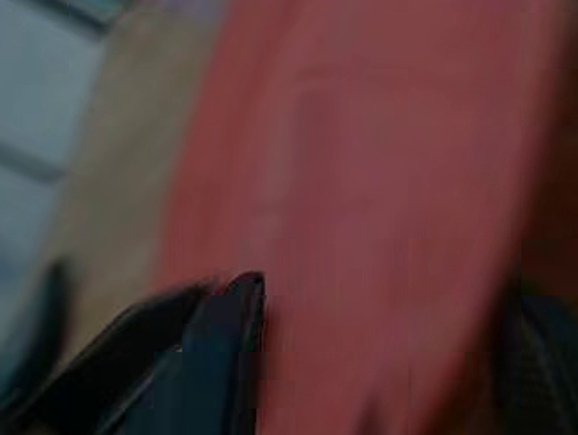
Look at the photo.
The 3D distance between the point at 251,363 and the point at 165,317 comes to 14.6 cm.
In the real scene, the point at 524,358 and the point at 289,92 are separated by 15.4 cm, point to point.
The distance from the camera to the point at 165,317 is 22.8 cm.
Depth-wise, of the point at 251,363 and the point at 204,184, the nearer is the point at 251,363.
